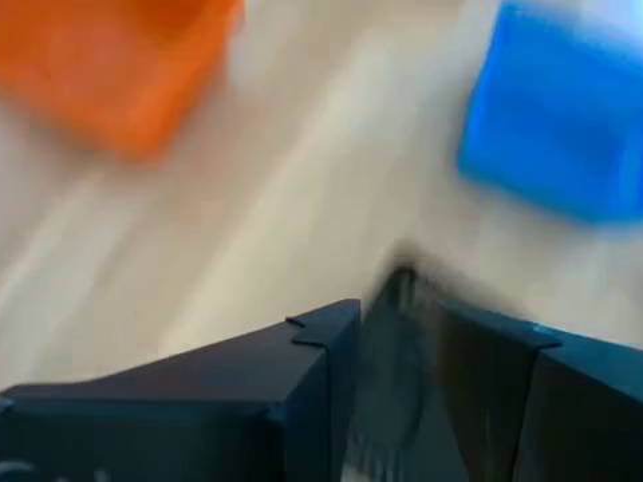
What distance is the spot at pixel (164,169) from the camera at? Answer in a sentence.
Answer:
Its depth is about 28.3 cm.
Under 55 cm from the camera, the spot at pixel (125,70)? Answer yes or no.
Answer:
Yes
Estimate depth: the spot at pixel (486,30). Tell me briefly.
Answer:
34.6 cm or so.
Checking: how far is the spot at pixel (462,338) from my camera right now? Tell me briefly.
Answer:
Estimated at 8.1 cm.
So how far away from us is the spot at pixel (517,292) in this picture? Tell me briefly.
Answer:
Somewhere near 29.5 cm.
